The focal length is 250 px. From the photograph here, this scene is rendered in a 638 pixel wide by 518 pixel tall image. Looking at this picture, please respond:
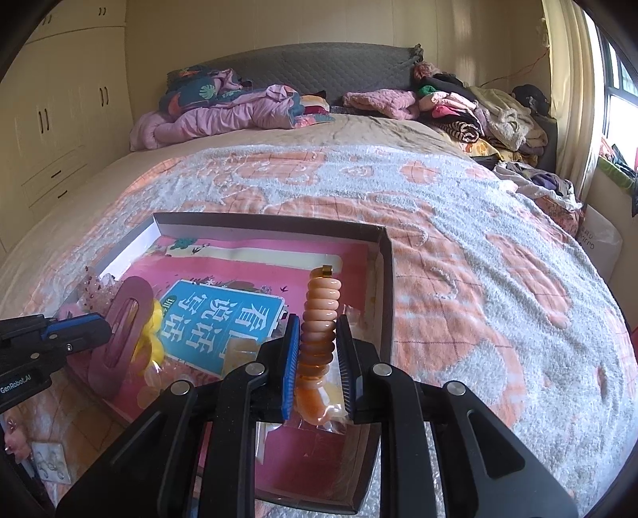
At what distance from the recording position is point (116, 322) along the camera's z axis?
145 mm

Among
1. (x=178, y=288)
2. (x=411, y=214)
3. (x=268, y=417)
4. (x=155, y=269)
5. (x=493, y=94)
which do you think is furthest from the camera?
(x=493, y=94)

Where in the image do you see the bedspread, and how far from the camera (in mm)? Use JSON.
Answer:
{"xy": [458, 238], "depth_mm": 268}

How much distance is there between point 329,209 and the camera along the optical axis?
1.097ft

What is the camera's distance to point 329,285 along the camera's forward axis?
12.4 centimetres

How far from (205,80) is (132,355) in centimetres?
150.6

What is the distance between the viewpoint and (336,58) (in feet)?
4.446

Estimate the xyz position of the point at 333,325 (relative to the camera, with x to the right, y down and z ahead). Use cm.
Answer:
(0.8, 3.1, 11.5)

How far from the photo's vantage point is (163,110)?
3.378 ft

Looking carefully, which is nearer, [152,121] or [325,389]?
[325,389]

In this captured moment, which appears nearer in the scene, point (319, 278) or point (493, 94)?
point (319, 278)

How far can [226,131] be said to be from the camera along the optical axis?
1.061 m

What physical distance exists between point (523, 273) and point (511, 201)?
0.261 m

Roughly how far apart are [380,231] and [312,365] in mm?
152

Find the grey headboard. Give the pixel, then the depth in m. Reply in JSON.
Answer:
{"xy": [319, 67], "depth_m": 1.407}

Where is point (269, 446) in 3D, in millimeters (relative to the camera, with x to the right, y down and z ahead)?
(-28, 109, 113)

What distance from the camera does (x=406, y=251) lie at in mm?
251

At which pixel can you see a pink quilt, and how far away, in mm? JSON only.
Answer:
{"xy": [223, 116], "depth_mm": 1029}

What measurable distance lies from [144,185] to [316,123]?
85.9 centimetres

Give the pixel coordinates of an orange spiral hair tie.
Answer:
[321,307]

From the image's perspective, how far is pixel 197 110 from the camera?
1.025 metres
